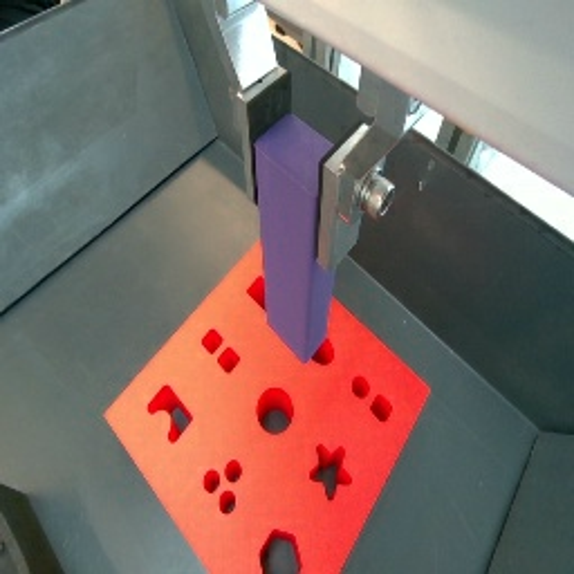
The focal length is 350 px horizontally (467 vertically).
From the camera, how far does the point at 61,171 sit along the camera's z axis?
18.36 inches

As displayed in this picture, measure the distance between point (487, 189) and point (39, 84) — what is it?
54.5 cm

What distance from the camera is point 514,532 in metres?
0.333

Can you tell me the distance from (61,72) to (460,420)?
60.2 cm

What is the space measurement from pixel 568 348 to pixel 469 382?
10.3 centimetres

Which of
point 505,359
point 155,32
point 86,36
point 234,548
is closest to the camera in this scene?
point 234,548

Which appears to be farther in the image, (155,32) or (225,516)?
(155,32)

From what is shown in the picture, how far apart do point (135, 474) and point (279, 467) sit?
0.156 meters

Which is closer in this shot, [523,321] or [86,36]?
[523,321]

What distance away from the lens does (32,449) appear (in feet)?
1.207

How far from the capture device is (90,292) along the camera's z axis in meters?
0.452

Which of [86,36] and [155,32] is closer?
[86,36]

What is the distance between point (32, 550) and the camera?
0.299m

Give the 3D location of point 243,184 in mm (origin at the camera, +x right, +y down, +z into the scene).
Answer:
(-57, -118, 539)

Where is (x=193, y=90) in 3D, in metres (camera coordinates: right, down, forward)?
(-0.139, -0.235, 0.557)

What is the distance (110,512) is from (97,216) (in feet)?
0.971

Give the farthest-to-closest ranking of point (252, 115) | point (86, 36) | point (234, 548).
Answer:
point (86, 36) > point (234, 548) > point (252, 115)

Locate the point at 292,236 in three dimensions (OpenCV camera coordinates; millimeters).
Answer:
(5, -16, 146)

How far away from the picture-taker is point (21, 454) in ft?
1.201

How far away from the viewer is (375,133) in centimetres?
11.3

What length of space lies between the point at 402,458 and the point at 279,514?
0.150 meters

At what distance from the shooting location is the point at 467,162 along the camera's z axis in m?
0.396

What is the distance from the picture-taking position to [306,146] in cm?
13.5
